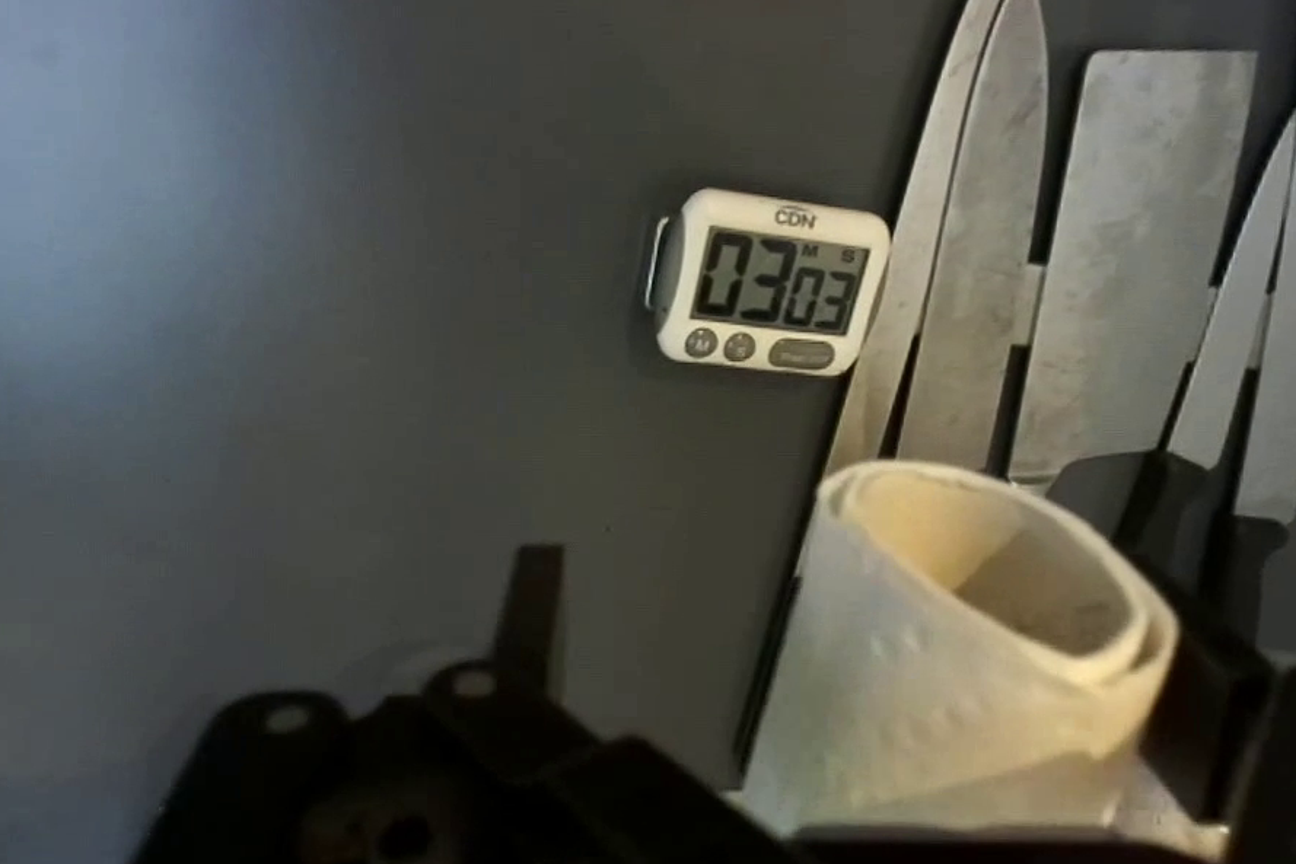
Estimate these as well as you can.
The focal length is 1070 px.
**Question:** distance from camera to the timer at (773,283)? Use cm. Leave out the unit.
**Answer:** 38.4

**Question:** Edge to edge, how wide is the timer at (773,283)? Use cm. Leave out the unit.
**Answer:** 8.4

